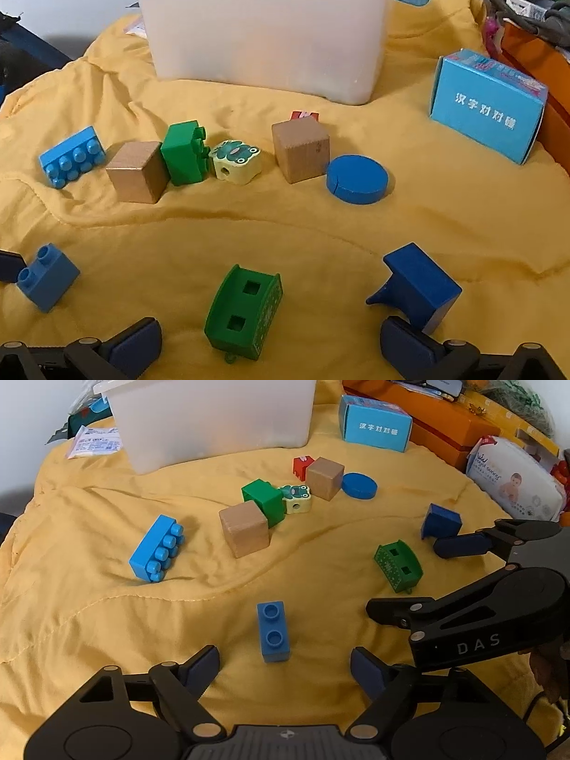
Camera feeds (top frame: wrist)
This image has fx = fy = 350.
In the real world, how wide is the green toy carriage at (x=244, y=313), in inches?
Approx. 1.0 inches.
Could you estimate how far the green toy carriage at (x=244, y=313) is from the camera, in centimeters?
Approx. 14.0 centimeters.
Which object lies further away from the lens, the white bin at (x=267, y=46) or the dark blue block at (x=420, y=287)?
The white bin.
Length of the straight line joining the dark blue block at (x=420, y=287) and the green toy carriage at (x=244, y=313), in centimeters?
Approx. 7.1 centimeters.
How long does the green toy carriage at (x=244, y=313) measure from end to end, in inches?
Approx. 1.6 inches.
